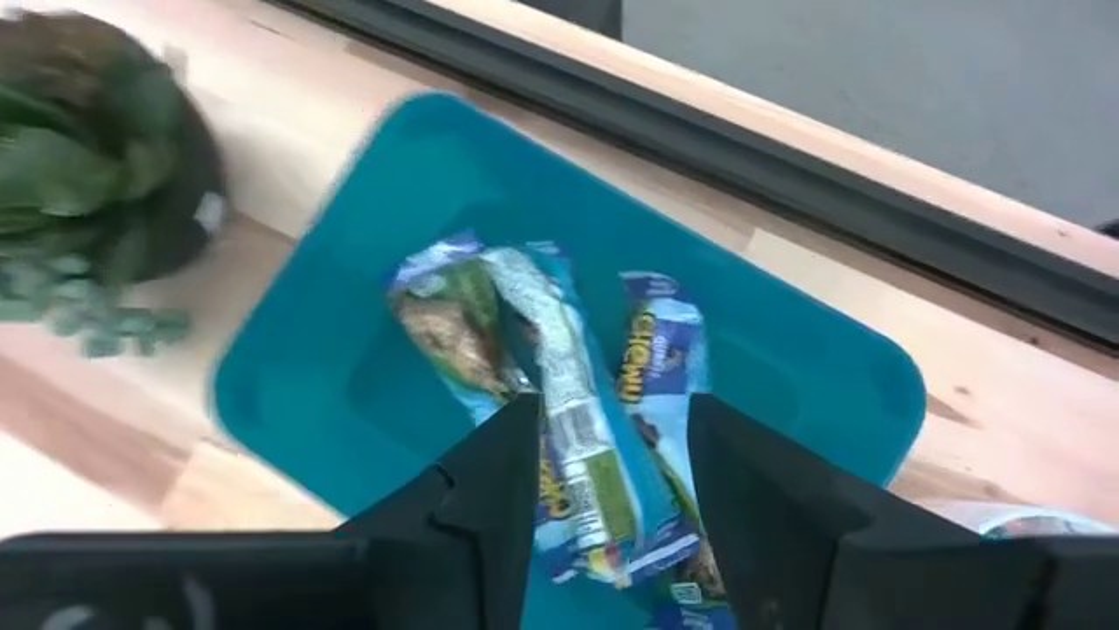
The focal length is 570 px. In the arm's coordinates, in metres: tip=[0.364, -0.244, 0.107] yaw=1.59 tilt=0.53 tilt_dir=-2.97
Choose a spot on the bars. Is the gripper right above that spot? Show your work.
Bars: at (560, 412)
Going straight down, the gripper lands at: (616, 414)
Offset right in the picture ≈ -0.018 m
Offset up in the picture ≈ 0.000 m
Picture right, in the arm's axes = (cos(yaw), sin(yaw)) = (cos(1.59), sin(1.59)) = (-0.019, 1.000)
Picture up, in the arm's axes = (-sin(yaw), cos(yaw)) = (-1.000, -0.019)
Move = offset right * picture right + offset up * picture up = -0.018 * (-0.019, 1.000) + 0.000 * (-1.000, -0.019) = (0.000, -0.018) m
Target = tip + move = (0.364, -0.244) + (0.000, -0.018) = (0.364, -0.262) m
Length of the move = sqrt(0.000^2 + (-0.018)^2) = 0.018 m
Lined up (within 0.02 m)? 0.018 < 0.02, so yes
